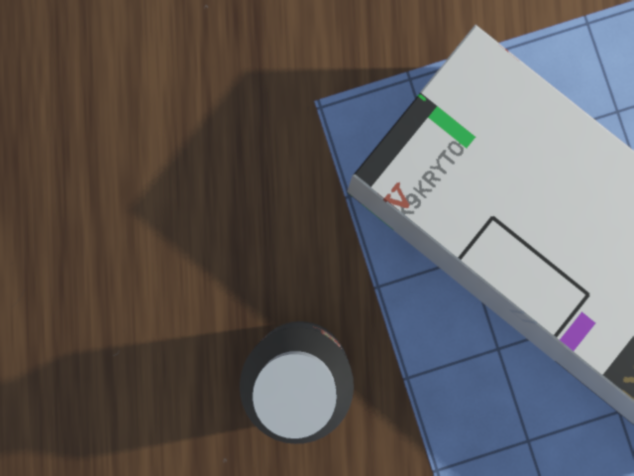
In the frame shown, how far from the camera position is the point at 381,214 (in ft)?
1.208

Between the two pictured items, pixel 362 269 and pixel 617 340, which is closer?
pixel 617 340

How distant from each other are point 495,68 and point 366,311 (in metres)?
0.128

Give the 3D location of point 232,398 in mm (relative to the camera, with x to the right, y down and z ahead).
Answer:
(-40, 75, 385)

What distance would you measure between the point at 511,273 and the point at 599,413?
0.107 m

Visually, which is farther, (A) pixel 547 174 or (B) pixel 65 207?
(B) pixel 65 207

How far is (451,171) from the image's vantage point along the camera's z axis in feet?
1.067

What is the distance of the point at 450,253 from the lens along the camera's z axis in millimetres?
324

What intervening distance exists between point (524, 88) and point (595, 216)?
0.191ft

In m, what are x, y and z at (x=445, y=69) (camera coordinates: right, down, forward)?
(0.051, -0.067, 0.327)

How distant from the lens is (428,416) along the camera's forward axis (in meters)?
0.384

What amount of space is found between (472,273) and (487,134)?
56mm

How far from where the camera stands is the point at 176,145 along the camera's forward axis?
39.2 cm

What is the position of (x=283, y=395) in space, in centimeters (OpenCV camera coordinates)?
(-1.2, 5.7, 29.5)

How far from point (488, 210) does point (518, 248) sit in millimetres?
19

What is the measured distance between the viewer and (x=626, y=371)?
32.1cm

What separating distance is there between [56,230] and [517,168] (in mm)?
215

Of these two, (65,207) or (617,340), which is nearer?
(617,340)

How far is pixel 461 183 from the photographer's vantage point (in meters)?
0.325

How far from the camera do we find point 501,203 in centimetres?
32.5

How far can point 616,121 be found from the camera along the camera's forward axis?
392 millimetres
